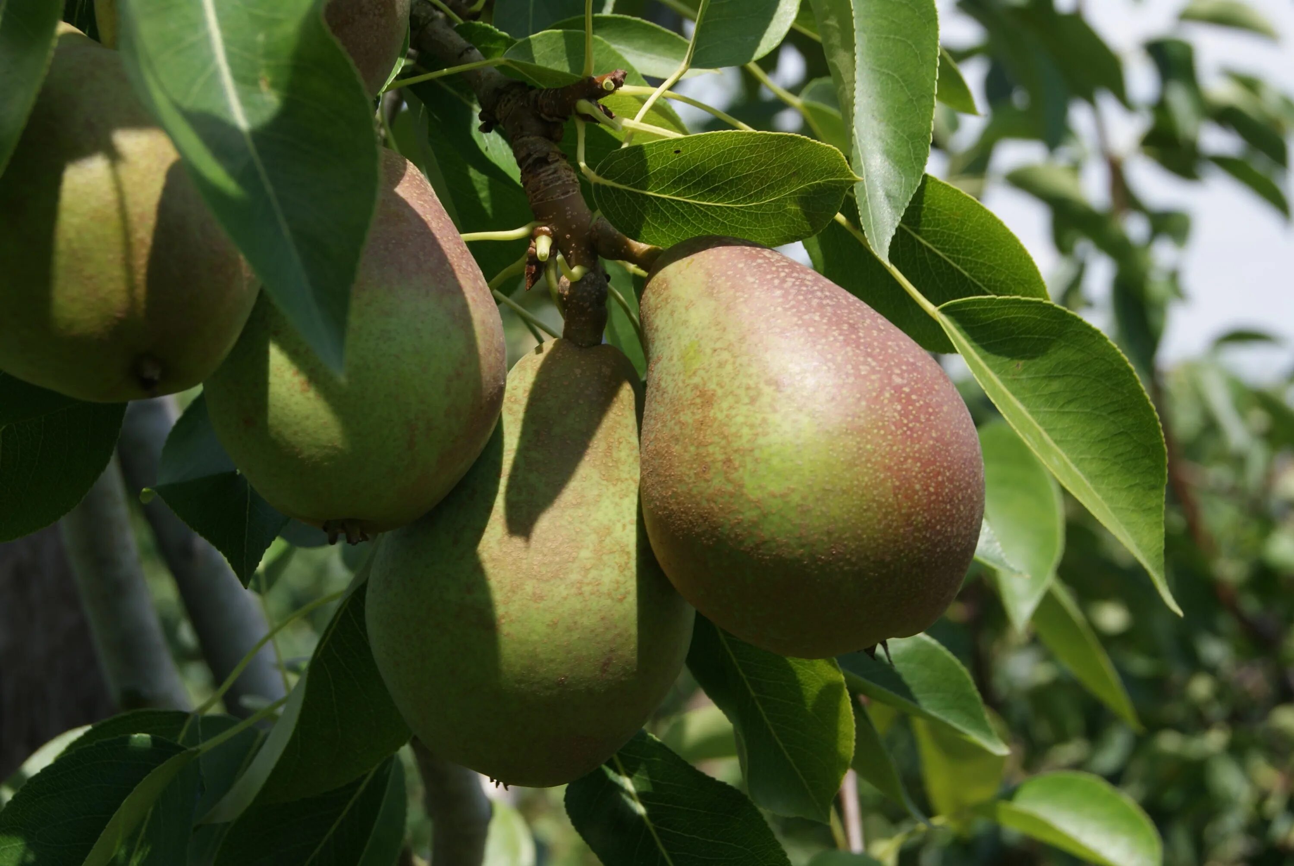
Q1. I'm about to grab the pear at [535, 584]. How wide is it?
(A) 20 millimeters
(B) 69 millimeters
(C) 37 millimeters
A1. (B) 69 millimeters

Q2. the depth at the green leaf at [1072, 412]?
(A) 130 millimeters
(B) 237 millimeters
(C) 433 millimeters
A2. (C) 433 millimeters

Q3. What's the distance to the pear at [535, 584] from the camera position?
(A) 746 millimeters
(B) 403 millimeters
A3. (B) 403 millimeters

Q4. Could you tell me how long the green leaf at [1072, 412] is in the real world?
(A) 83 millimeters
(B) 43 millimeters
A4. (A) 83 millimeters

